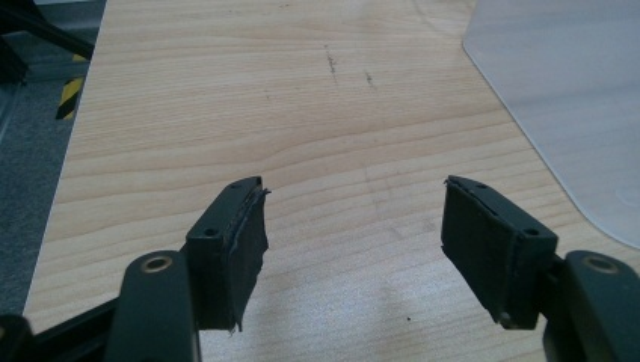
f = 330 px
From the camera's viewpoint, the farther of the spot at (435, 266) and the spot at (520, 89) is the spot at (520, 89).
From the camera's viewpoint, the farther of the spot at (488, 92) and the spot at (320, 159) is the spot at (488, 92).
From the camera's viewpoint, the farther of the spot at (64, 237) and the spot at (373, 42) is the spot at (373, 42).
